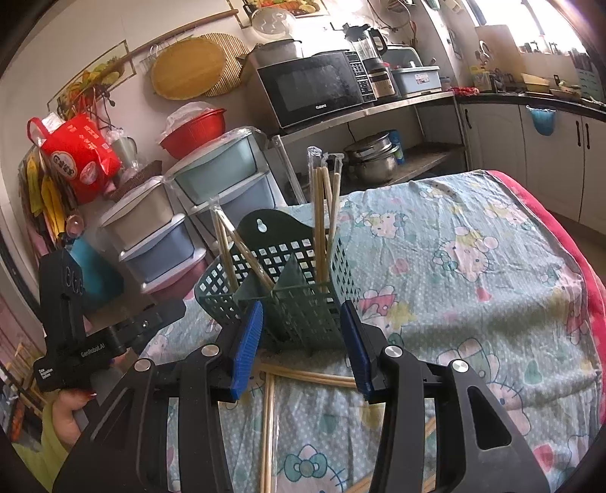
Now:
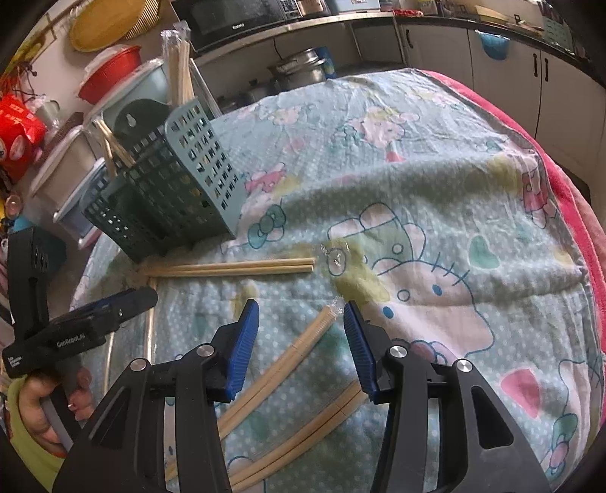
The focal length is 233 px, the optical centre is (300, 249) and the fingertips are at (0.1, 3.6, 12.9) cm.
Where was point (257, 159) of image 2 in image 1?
[365, 275]
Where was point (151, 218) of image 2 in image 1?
[279, 326]
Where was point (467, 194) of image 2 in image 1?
[530, 327]
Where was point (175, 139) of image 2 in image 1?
[334, 281]
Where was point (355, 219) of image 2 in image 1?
[454, 350]
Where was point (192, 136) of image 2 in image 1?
[341, 272]
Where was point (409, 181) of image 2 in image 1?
[494, 320]
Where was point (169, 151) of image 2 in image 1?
[329, 292]
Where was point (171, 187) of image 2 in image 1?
[315, 312]
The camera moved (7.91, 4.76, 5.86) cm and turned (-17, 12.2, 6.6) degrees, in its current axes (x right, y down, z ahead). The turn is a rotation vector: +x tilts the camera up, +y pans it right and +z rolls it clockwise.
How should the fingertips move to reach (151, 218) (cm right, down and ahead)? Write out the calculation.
Same point in image 1: (279, 326)
Lens distortion: too large to triangulate
Estimated depth ~ 20.2 cm
Right of the camera ~ -15.3 cm
Down from the camera ~ -3.1 cm
From the fingertips = (right, down, depth) - fingertips = (-15.3, -3.1, 20.2) - (0.1, 3.6, 12.9) = (-15.4, -6.7, 7.3) cm
Would the fingertips close on that exact spot? no
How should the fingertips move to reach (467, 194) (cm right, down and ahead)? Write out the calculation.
Same point in image 1: (530, 327)
Lens distortion: too large to triangulate
Estimated depth ~ 14.7 cm
Right of the camera ~ 13.3 cm
Down from the camera ~ -4.3 cm
From the fingertips = (right, down, depth) - fingertips = (13.3, -4.3, 14.7) - (0.1, 3.6, 12.9) = (13.2, -7.9, 1.8) cm
Would the fingertips close on that exact spot? no
